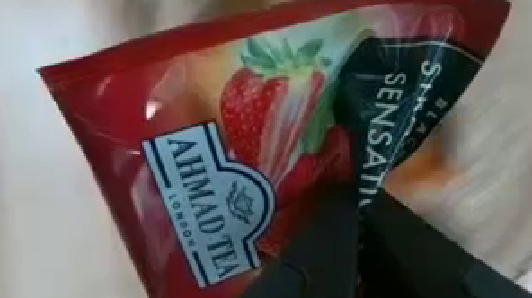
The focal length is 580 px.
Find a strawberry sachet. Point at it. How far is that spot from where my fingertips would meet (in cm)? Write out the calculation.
Where the fingertips would meet: at (356, 205), depth ≈ 10.9 cm
Strawberry sachet: at (256, 108), depth ≈ 9.8 cm
Ahead = object depth - fingertip depth = 9.8 - 10.9 = -1.1 cm
Right of the fingertips ≈ -1.8 cm
Down from the fingertips ≈ -1.8 cm
Distance = √(ahead² + right² + down²) = √((-1.1)² + (-1.8)² + (-1.8)²) = 2.8 cm
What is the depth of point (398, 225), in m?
0.087
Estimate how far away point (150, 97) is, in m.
0.095
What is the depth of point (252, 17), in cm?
9.8
